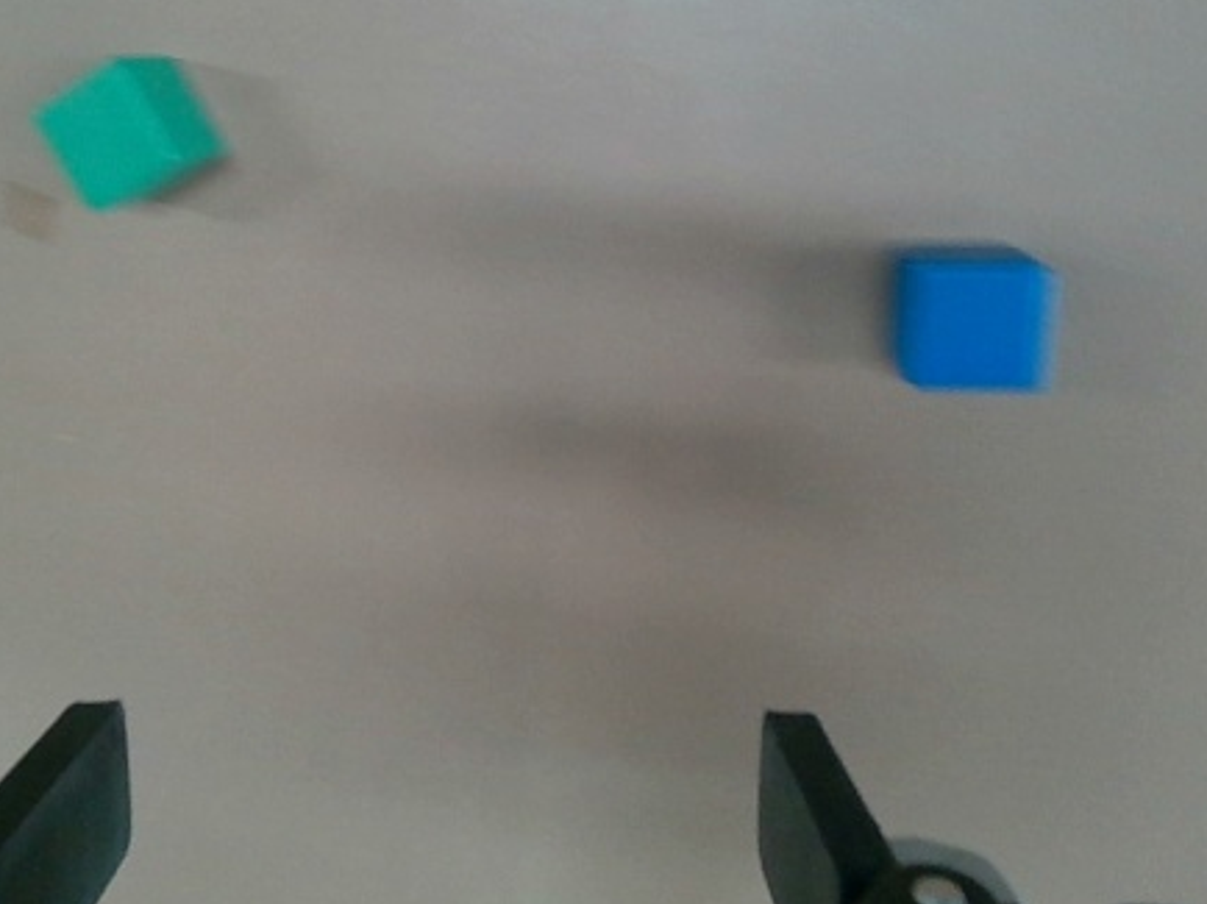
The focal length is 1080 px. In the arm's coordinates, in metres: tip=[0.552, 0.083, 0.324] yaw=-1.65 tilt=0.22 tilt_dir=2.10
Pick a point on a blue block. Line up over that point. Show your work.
Blue block: at (977, 307)
Going straight down, the gripper lands at: (624, 300)
Gap right in the picture: about 0.140 m
Gap up in the picture: about 0.011 m
Picture right, in the arm's axes = (cos(yaw), sin(yaw)) = (cos(-1.65), sin(-1.65)) = (-0.079, -0.997)
Picture up, in the arm's axes = (-sin(yaw), cos(yaw)) = (0.997, -0.079)
Move = gap right * picture right + gap up * picture up = 0.140 * (-0.079, -0.997) + 0.011 * (0.997, -0.079) = (0.000, -0.140) m
New position = tip + move = (0.552, 0.083) + (0.000, -0.140) = (0.552, -0.057) m
Distance to move = sqrt(0.000^2 + (-0.140)^2) = 0.140 m
Lined up before the move (within 0.02 m)? 0.140 >= 0.02, so no
